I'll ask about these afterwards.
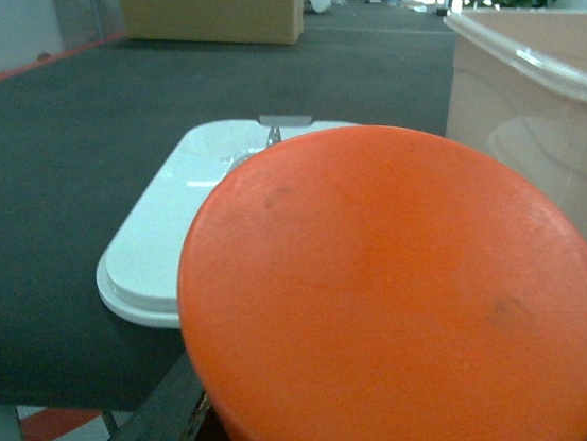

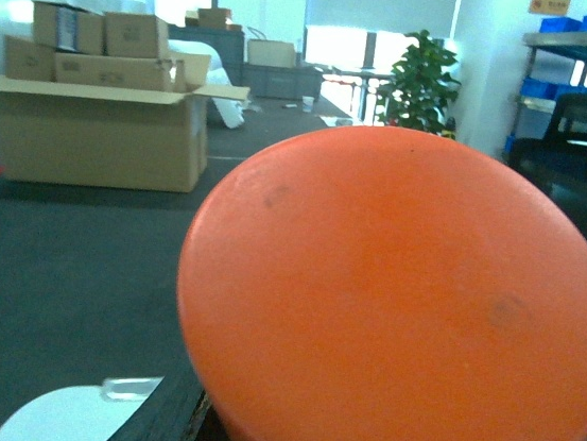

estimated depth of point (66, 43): 1.02 metres
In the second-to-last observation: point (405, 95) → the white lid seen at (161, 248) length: 0.57 metres
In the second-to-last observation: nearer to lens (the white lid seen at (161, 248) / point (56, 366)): point (56, 366)
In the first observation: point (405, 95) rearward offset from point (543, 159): 0.51 metres
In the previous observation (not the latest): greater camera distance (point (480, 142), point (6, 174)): point (6, 174)
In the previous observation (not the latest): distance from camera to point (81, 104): 0.67 metres
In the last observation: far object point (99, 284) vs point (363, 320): point (99, 284)
